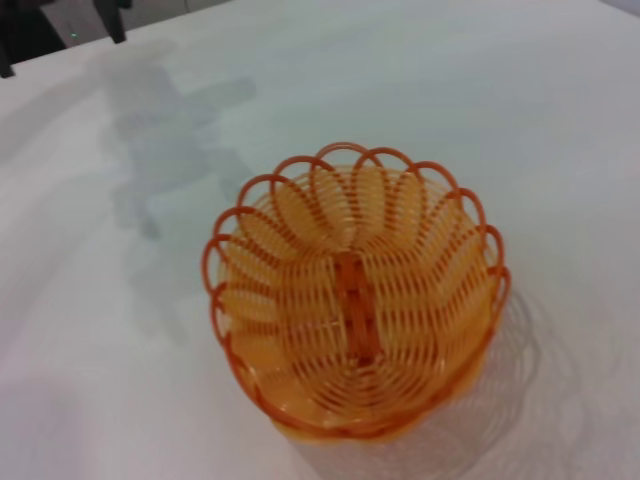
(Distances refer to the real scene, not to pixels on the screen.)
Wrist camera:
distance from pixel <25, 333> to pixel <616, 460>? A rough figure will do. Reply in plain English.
I get 0.32 m.

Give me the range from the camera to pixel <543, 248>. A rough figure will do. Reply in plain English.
Approximately 0.35 m.

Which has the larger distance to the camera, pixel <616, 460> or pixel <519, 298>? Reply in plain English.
Pixel <519, 298> is farther.

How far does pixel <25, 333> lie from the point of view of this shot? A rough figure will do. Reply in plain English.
Maybe 0.36 m.

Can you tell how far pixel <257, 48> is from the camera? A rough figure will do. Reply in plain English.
Depth: 0.63 m.

